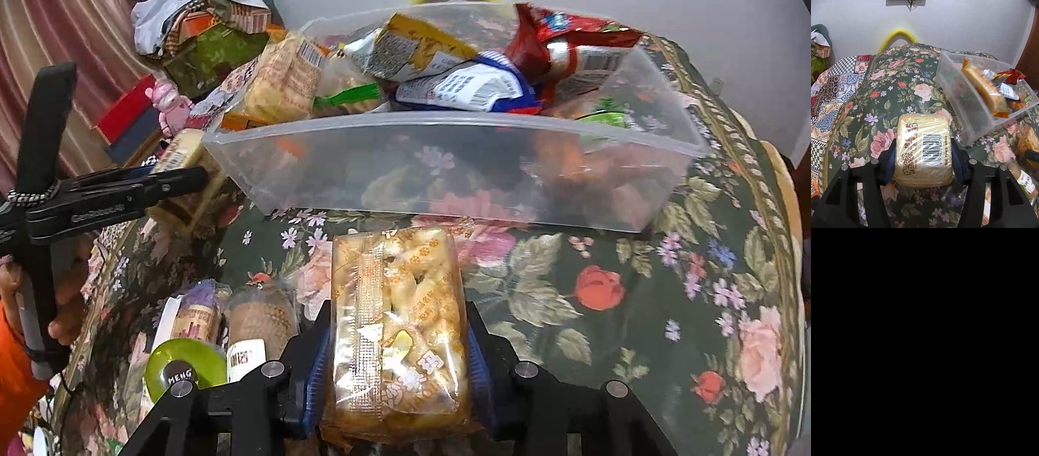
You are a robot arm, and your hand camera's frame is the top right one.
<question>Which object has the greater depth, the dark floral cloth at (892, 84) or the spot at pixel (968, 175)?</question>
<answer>the dark floral cloth at (892, 84)</answer>
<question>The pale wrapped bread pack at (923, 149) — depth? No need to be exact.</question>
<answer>~10 cm</answer>
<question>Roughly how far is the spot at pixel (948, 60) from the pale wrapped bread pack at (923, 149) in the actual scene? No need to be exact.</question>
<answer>~15 cm</answer>
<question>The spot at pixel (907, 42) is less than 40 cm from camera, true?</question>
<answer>no</answer>
